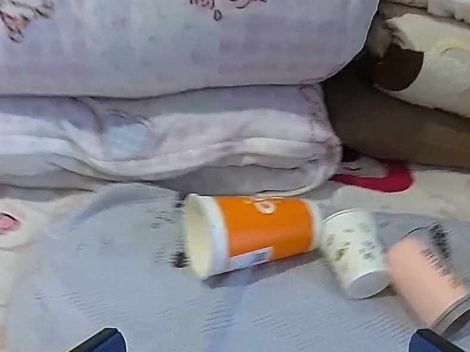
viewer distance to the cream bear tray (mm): Not in the image.
blue-grey mat position in the image: <258, 338>
the small white floral cup width across (mm): 61
pink cup position in the image: <430, 275>
